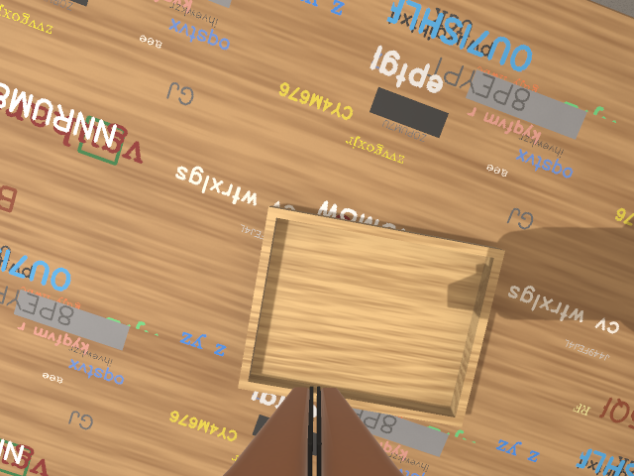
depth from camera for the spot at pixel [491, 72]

Somewhere near 21 cm.

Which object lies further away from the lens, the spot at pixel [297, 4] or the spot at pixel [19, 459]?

The spot at pixel [19, 459], I'd say.

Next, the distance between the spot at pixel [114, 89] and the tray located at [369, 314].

Somewhere around 18 cm.

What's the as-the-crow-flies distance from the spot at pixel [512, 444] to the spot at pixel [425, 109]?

Just about 20 cm.

